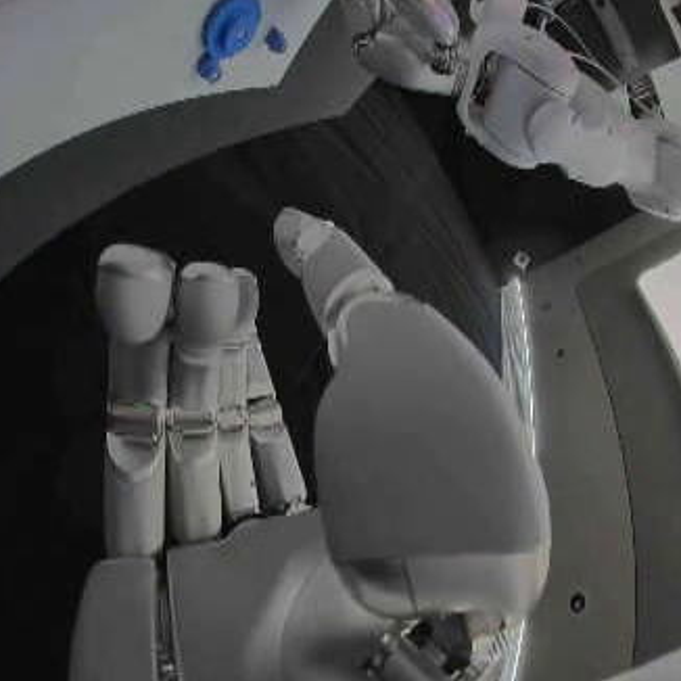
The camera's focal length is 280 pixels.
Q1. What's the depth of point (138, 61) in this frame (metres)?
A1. 0.14 m

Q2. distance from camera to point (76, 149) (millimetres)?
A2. 149 mm

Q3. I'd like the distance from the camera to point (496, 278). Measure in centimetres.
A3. 255 cm

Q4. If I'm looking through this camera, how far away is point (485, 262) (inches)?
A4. 96 in

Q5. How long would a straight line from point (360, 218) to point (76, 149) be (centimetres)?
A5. 109 cm

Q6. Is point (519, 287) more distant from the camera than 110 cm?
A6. Yes

